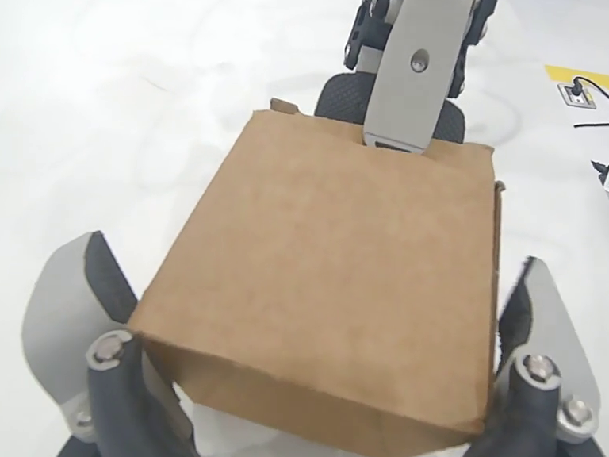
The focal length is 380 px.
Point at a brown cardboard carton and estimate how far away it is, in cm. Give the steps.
Location: (338, 283)
Edges: (172, 245), (495, 316)
Apparent size = √((495 - 172)² + (316 - 245)²) = 331 px
Real size ≈ 8.2 cm
Distance from the camera = focal length · real size / apparent size = 380 · 8.2 / 331 = 9.4 cm
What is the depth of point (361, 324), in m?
0.087
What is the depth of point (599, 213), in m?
0.239
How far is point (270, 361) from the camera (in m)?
0.080
